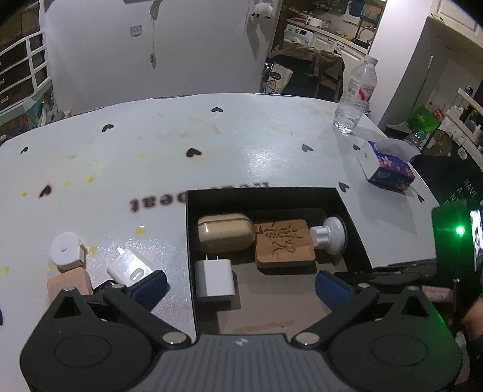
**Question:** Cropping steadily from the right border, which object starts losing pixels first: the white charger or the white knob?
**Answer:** The white knob

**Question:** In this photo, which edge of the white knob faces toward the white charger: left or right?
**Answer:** Left

